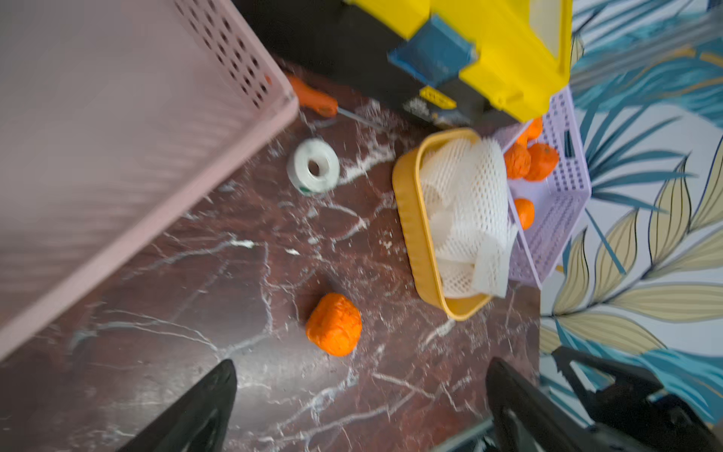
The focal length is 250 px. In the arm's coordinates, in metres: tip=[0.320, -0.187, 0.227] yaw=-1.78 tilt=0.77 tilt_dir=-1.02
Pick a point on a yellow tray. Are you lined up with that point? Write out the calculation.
Yellow tray: pixel (460, 308)
Where the gripper would land if lowered straight down: (246, 283)
Offset right in the image ≈ 0.279 m
Offset up in the image ≈ -0.054 m
Image right, in the arm's axes = (cos(yaw), sin(yaw)) = (cos(-1.78), sin(-1.78)) = (-0.208, -0.978)
Image up, in the arm's axes = (-sin(yaw), cos(yaw)) = (0.978, -0.208)
Move = offset right × image right + offset up × image up = 0.279 × (-0.208, -0.978) + (-0.054) × (0.978, -0.208) = (-0.111, -0.262) m
Goal = tip + move = (0.320, -0.187) + (-0.111, -0.262) = (0.209, -0.449) m
Length of the move = √((-0.111)² + (-0.262)²) = 0.285 m
Lined up (within 0.02 m)? 0.285 ≥ 0.02, so no
